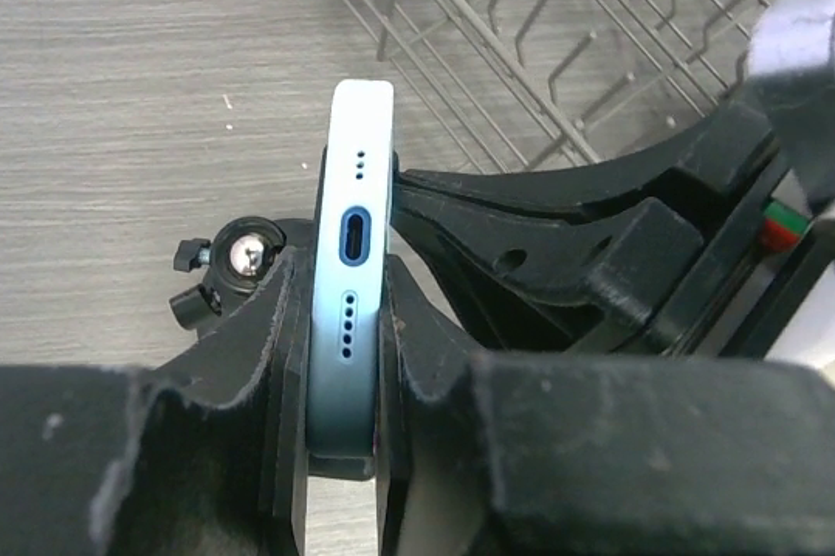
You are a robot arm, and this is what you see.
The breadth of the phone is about 0.5 in.
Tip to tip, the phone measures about 2.7 in.
